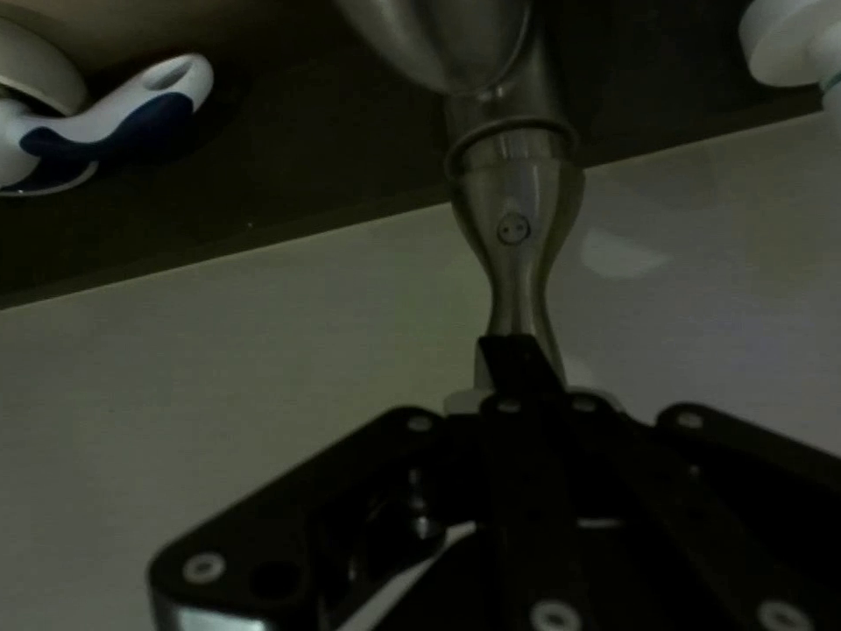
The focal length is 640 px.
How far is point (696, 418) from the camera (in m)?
0.121
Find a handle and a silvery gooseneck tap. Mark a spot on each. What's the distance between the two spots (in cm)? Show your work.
Handle: pixel (147, 108), depth ≈ 34.1 cm
Silvery gooseneck tap: pixel (462, 45), depth ≈ 12.1 cm
Gap in the image plane ≈ 15.7 cm
Depth gap = 34.1 − 12.1 = 22.0 cm
Total distance = √(gap in the image plane² + depth gap²) = √(15.7² + 22.0²) = 27.0 cm
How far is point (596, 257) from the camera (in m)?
0.330
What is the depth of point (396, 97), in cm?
36.7
